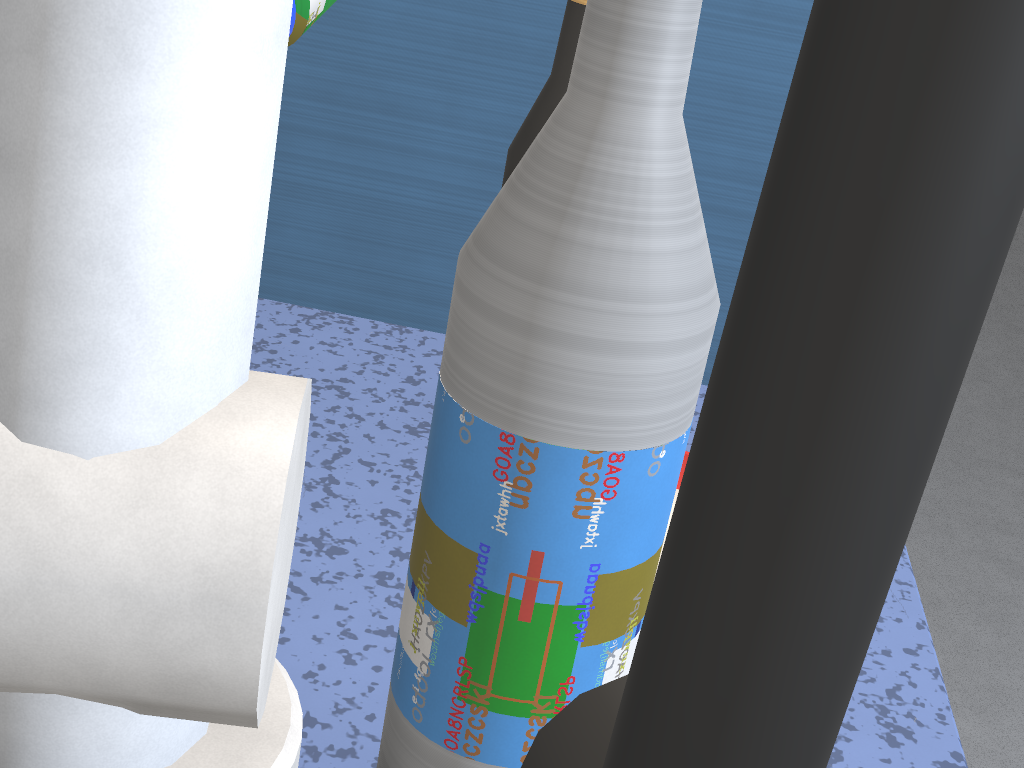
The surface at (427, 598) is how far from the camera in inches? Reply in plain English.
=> Looks like 17.2 in.
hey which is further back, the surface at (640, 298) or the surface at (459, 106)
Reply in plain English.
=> The surface at (459, 106) is more distant.
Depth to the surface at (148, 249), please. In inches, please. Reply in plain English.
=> The camera is 14.3 in from the surface at (148, 249).
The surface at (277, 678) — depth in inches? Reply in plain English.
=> The camera is 18.5 in from the surface at (277, 678).
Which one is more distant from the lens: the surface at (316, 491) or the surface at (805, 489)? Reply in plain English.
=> It would be the surface at (316, 491).
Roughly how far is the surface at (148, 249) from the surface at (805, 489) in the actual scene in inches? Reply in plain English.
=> I get 7.1 in.
